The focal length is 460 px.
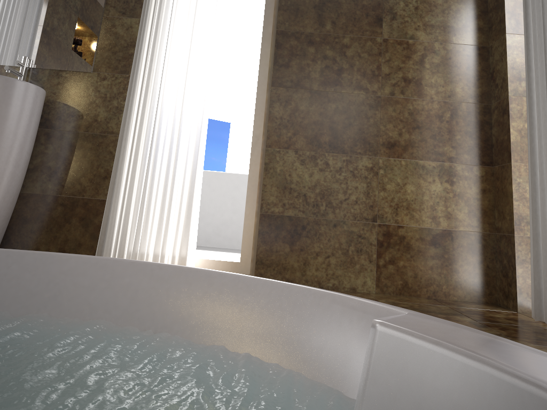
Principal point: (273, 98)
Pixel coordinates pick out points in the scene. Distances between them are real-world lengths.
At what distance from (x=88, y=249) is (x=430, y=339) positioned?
224cm

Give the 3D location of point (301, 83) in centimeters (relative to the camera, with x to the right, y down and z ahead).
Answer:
(16, -9, 268)

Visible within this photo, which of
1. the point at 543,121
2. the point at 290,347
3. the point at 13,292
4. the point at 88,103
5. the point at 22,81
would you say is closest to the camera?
the point at 290,347

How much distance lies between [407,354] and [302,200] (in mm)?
1890

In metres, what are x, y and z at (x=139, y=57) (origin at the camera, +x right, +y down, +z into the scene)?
(-0.78, -0.24, 2.67)

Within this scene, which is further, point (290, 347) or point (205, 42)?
point (205, 42)

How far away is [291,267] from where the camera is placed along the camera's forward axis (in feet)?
7.98

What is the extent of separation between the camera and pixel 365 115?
264 centimetres

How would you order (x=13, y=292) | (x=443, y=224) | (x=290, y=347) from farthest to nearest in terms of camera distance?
(x=443, y=224) > (x=13, y=292) > (x=290, y=347)

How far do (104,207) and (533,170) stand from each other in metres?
2.14

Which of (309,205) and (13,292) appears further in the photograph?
(309,205)

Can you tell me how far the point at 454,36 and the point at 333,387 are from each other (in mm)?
2371

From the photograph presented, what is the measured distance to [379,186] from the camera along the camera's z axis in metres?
2.54

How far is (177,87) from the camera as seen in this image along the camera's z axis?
8.65 ft

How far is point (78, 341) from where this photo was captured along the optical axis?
0.89 metres

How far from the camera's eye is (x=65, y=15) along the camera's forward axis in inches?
109

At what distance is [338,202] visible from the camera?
252cm

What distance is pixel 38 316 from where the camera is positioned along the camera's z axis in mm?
1031

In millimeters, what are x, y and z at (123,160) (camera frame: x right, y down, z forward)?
(-817, 336, 2518)

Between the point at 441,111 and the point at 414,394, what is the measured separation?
220 cm

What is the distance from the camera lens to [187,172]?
8.32ft

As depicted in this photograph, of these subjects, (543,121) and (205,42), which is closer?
(543,121)

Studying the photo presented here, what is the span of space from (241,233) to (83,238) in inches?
105
